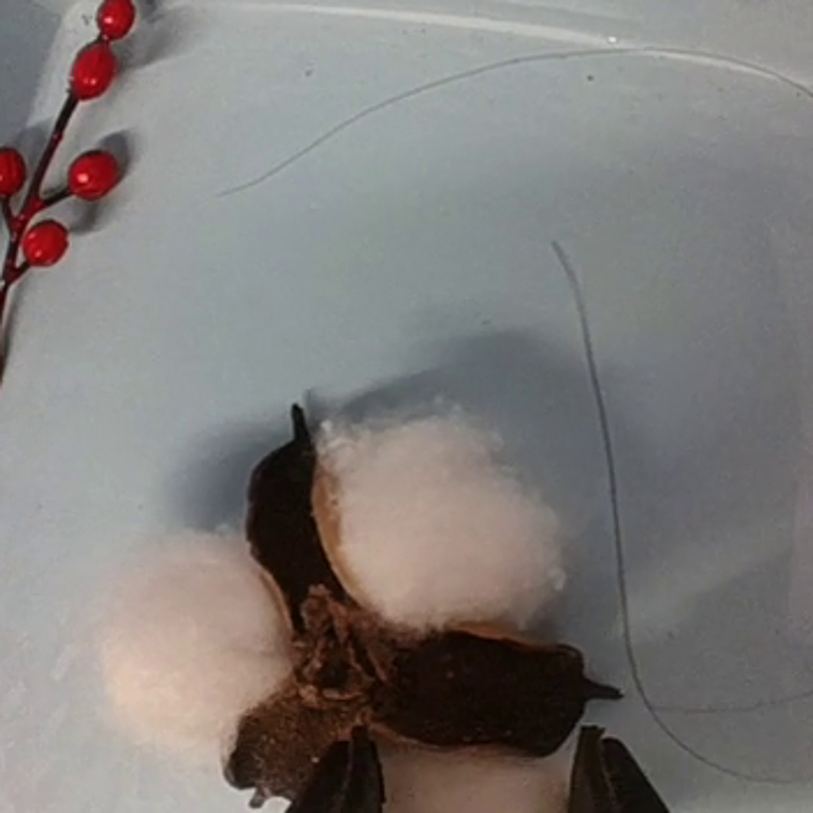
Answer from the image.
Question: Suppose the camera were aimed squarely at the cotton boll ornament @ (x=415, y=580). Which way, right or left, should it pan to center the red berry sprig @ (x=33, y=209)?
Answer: left

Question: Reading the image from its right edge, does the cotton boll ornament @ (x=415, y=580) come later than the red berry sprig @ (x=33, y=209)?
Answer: no

